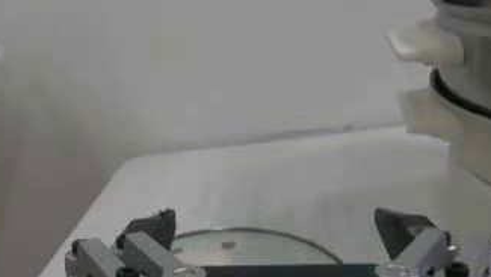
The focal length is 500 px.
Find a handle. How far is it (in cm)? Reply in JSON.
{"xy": [425, 46], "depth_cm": 36.2}
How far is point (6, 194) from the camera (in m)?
0.820
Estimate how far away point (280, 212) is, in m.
0.549
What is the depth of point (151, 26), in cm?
71.1
